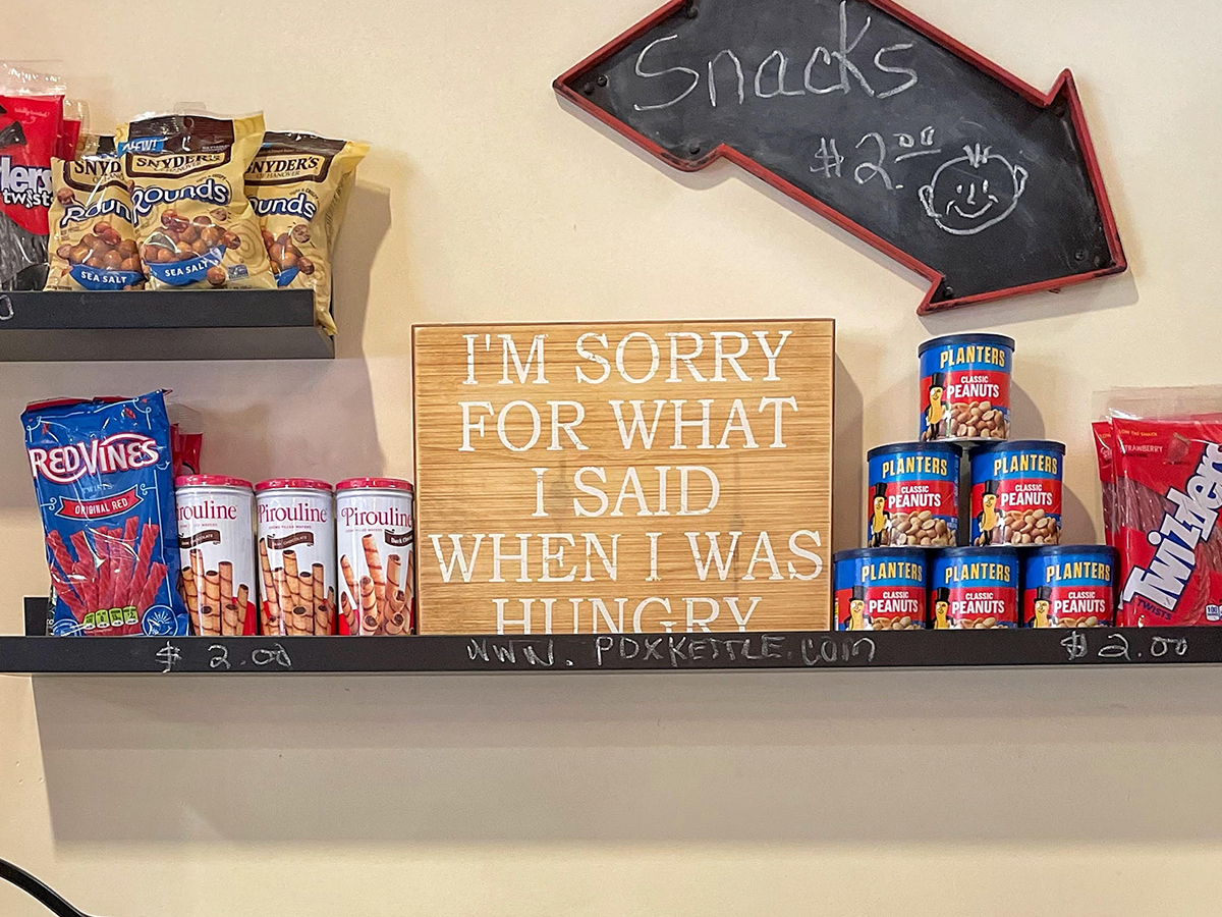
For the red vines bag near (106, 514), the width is 9.9 cm.
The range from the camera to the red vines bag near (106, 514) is 133.5 cm.
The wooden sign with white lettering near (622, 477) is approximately 31.8 cm in width.
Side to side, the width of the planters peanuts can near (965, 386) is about 6.8 cm.
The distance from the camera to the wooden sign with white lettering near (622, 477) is 136.8 cm.
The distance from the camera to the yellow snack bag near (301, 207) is 137.2 cm.
